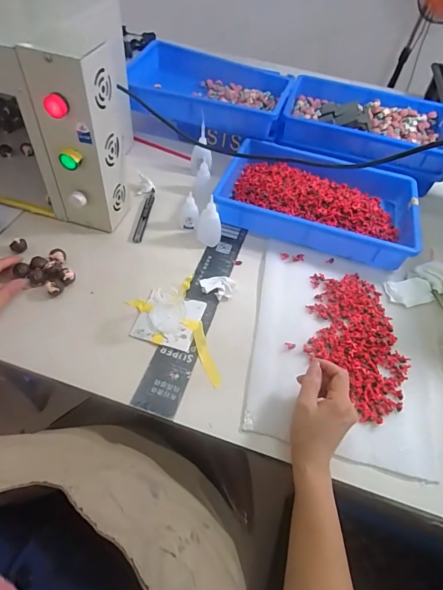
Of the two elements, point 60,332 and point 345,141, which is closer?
point 60,332

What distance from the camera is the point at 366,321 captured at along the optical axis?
0.548m

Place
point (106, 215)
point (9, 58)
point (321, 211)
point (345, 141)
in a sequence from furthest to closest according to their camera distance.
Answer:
1. point (345, 141)
2. point (321, 211)
3. point (106, 215)
4. point (9, 58)

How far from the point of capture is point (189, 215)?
2.053ft

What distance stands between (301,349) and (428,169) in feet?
1.693

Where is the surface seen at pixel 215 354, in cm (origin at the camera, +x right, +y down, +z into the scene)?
(-0.9, 8.7, 50.7)

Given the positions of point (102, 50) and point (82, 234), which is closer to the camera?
point (102, 50)

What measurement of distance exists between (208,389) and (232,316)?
0.405 feet

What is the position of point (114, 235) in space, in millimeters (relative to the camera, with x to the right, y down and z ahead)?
(-193, -106, 622)

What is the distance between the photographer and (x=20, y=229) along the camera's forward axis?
61.4 centimetres

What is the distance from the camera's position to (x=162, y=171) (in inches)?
30.32

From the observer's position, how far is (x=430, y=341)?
554mm

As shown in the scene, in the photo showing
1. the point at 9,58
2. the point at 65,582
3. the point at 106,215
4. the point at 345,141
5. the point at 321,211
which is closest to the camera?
the point at 65,582

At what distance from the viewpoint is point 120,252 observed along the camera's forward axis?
60.5cm

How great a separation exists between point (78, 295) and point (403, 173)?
696 mm

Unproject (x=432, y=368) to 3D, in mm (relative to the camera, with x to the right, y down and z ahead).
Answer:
(313, 110, 522)

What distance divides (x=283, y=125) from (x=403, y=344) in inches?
20.34

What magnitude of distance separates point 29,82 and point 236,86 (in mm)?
572

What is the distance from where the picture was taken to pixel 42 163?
0.540m

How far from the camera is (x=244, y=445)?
0.433 metres

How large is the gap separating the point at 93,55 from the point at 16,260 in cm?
30.6

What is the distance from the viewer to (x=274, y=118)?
725 mm
